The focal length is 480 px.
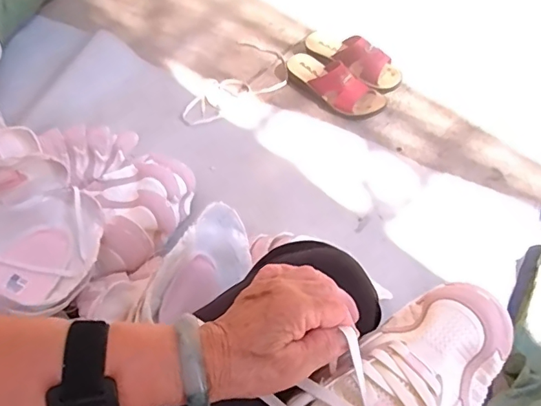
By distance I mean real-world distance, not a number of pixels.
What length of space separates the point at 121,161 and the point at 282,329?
2.056 ft

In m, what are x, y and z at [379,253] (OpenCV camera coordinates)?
(0.187, 0.086, 0.828)

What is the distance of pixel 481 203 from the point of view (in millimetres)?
853

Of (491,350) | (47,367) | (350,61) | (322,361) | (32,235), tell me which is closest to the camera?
(47,367)

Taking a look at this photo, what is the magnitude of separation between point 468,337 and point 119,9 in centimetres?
116.2

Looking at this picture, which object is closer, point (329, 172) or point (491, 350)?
point (491, 350)

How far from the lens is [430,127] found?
95.9cm

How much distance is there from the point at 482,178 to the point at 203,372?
760 millimetres

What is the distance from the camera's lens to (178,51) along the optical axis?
111.1 cm

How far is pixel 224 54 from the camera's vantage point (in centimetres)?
111.4

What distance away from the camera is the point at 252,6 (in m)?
1.159

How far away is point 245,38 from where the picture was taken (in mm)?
1127

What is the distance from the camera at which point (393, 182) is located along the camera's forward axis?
88.7 centimetres

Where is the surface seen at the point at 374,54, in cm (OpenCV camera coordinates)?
(21.1, -30.1, 98.4)

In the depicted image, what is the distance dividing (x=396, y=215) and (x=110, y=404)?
0.669 meters

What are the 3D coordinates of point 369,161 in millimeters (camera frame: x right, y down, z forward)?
(189, -78, 921)

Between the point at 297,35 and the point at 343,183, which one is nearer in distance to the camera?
the point at 343,183

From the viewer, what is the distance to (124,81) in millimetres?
1054

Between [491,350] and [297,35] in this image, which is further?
[297,35]

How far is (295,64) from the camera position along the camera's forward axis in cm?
103.5

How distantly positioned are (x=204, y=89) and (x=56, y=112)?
0.314 meters

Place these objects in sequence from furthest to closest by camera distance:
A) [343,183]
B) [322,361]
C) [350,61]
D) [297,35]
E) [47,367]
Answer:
[297,35], [350,61], [343,183], [322,361], [47,367]

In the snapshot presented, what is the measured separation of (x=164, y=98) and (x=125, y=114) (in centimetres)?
8.6
